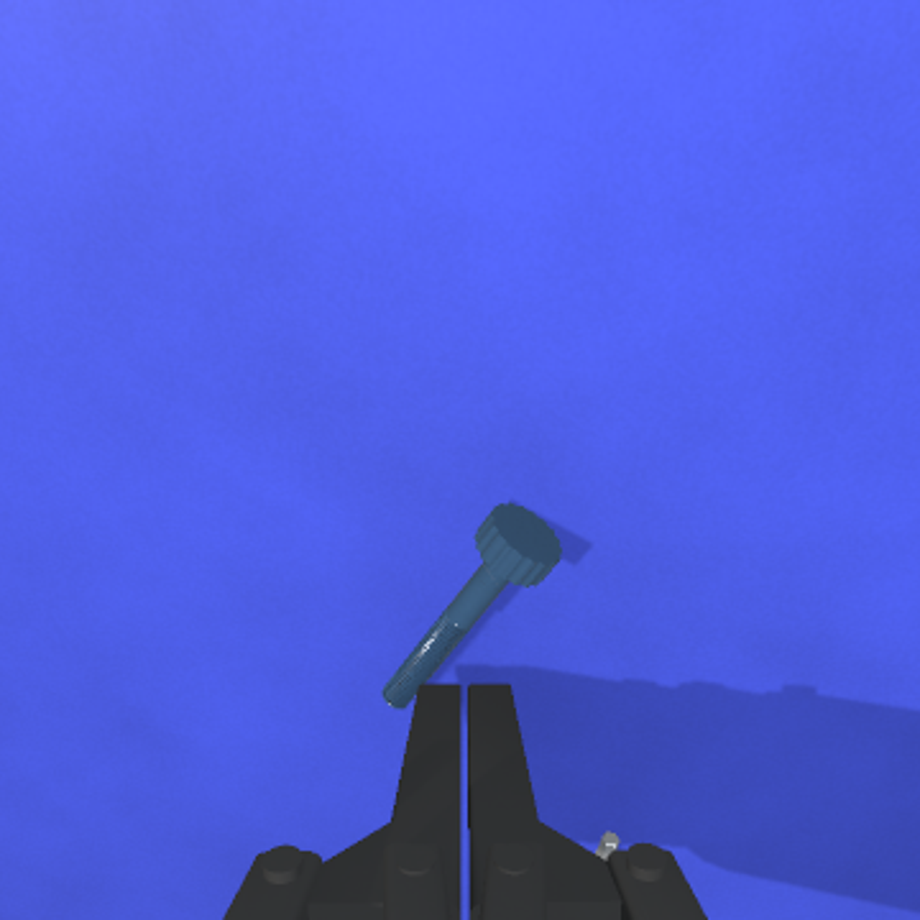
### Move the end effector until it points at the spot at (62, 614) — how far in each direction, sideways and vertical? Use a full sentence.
Centering the claw on the spot at (62, 614) means moving it 67 mm left and 18 mm up.

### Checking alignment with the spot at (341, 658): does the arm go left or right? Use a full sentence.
From the hand's current position, the spot at (341, 658) is to the left.

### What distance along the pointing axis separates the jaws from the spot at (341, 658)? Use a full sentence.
The approach depth from the fingertips to the spot at (341, 658) is about 10 mm.

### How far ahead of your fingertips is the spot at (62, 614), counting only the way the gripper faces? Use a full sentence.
Looking down the gripper's axis, the fingertips are behind the spot at (62, 614) by 13 mm.

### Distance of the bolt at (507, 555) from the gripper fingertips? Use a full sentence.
Right now, the bolt at (507, 555) is 41 mm from the gripper tips.

